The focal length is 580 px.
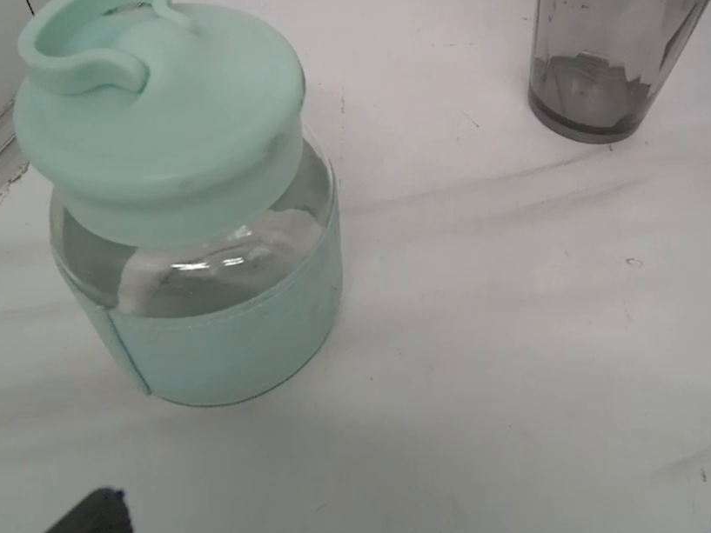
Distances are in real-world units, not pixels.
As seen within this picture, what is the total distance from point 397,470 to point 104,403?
9.5 cm

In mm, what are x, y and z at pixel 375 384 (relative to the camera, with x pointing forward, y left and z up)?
(202, -8, -35)

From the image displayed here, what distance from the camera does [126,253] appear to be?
147mm

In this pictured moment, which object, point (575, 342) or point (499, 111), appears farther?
point (499, 111)

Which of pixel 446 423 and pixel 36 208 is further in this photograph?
pixel 36 208

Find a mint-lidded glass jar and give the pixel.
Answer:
(184, 213)

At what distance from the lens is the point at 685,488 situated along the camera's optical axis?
18.1 centimetres

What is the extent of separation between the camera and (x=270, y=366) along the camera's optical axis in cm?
18.6

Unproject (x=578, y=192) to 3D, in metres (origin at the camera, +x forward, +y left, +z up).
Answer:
(0.245, -0.097, 0.030)

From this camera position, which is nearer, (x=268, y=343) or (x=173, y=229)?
(x=173, y=229)

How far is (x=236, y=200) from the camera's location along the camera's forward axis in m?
0.141

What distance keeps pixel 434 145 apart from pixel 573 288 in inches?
3.41

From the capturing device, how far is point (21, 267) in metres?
0.236

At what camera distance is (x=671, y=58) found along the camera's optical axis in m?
0.229

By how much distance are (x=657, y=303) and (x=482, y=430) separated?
0.276ft

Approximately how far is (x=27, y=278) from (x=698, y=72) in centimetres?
33.0

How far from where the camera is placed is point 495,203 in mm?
242

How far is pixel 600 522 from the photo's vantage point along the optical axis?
178 mm
